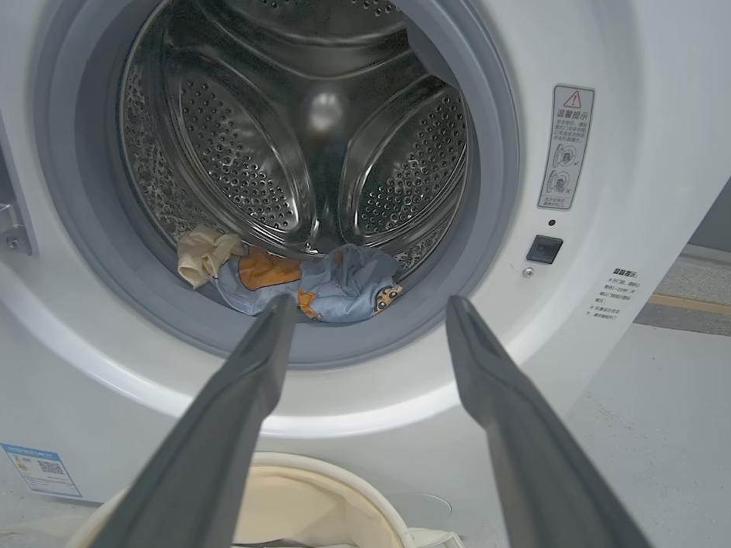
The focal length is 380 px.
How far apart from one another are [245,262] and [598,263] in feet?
1.106

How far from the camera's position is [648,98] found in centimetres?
21.8

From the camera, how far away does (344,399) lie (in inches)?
15.48

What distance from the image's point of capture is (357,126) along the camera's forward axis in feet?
1.950

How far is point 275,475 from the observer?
402 mm

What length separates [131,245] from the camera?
331 millimetres

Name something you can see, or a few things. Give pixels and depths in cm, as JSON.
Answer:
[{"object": "clothes", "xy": [323, 285], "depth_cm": 40.7}]

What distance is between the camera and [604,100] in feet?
0.761

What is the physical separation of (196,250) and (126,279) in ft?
0.258

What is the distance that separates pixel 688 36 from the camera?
0.198m

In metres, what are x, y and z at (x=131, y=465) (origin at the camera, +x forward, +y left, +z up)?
(0.413, 0.250, -0.205)

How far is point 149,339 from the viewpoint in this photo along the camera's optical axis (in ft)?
1.142

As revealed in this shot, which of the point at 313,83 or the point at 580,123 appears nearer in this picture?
the point at 580,123

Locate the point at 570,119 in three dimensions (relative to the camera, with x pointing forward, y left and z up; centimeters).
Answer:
(24.2, -13.7, 10.3)

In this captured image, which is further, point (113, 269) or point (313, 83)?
point (313, 83)

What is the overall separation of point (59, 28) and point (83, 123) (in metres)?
0.062

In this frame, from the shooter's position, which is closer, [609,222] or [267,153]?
[609,222]

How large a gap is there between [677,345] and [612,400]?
1.470 feet
